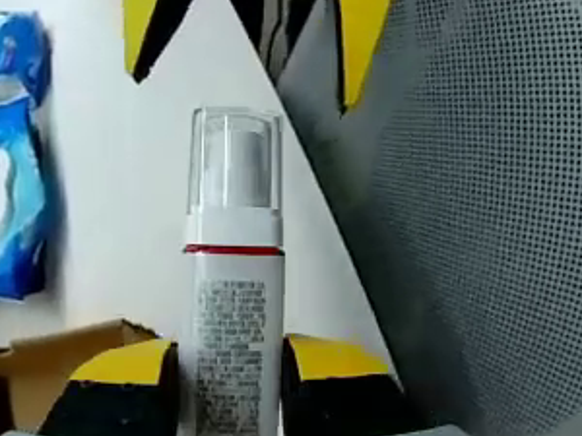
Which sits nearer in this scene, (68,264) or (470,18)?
(470,18)

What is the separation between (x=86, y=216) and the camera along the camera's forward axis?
28.5 centimetres

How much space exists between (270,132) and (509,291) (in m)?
0.18

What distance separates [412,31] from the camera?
0.780 feet

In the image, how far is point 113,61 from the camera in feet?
1.16

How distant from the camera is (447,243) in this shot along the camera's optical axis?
0.25m

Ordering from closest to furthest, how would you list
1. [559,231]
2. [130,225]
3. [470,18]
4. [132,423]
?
[132,423], [559,231], [470,18], [130,225]

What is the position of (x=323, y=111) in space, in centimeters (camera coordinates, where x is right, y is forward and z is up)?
(2.6, 31.7, 8.4)

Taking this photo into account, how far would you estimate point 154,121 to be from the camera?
1.067 feet

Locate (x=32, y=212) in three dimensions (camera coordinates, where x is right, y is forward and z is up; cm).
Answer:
(-18.2, 24.9, -0.1)

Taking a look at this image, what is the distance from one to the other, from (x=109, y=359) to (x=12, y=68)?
0.34 metres

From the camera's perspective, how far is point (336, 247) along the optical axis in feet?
0.95

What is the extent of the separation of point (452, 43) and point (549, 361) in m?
0.19

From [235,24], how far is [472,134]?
27.2 cm

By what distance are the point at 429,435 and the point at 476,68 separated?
20.9 cm

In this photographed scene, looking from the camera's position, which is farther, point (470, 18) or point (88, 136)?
point (88, 136)

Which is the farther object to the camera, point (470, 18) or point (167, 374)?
point (470, 18)

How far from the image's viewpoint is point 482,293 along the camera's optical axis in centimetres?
22.8

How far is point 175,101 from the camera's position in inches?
13.18

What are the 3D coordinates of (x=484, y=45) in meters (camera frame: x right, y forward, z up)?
(0.115, 0.203, 0.094)

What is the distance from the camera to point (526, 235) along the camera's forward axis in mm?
202

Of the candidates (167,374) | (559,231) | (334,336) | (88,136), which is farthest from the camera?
(88,136)

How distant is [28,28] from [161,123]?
191mm
